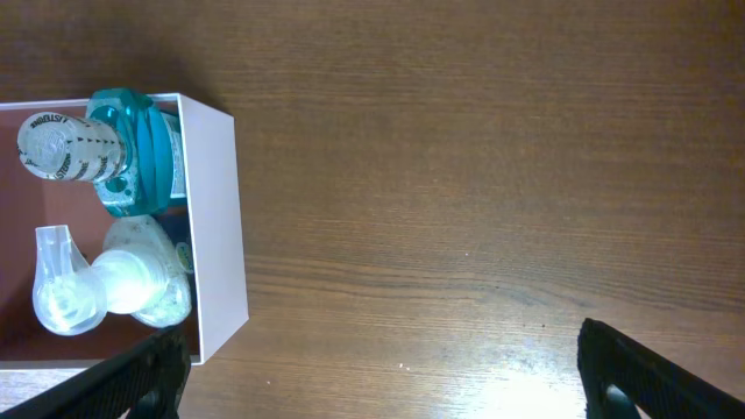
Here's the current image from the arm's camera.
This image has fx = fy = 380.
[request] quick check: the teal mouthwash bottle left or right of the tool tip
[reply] Left.
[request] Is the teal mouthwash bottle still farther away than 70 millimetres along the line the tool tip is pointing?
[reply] Yes.
